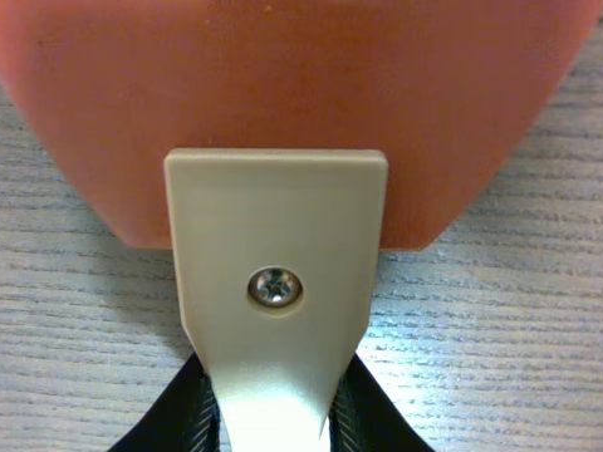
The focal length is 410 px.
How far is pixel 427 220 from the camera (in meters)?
0.07

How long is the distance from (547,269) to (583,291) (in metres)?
0.01

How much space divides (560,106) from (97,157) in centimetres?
8.2

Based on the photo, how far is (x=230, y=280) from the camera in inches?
2.60

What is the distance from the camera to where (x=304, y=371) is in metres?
0.07

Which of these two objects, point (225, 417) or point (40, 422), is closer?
point (225, 417)

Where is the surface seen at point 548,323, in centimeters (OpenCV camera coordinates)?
(5.7, 2.2, 9.6)

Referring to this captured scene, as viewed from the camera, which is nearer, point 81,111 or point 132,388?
point 81,111

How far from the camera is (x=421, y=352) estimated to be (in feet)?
0.32

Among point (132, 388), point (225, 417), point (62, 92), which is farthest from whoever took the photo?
point (132, 388)

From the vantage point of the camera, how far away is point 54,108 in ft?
0.19

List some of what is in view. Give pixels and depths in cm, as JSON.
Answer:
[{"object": "scraper", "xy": [278, 88], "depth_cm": 5.7}]

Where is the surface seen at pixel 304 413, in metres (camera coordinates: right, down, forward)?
(0.001, 0.037, 0.080)

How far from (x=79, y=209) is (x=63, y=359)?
0.04 m

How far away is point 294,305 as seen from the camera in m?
0.07

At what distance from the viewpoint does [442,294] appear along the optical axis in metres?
0.09

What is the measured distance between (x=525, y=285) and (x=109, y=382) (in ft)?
0.33

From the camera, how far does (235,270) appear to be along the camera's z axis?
65mm
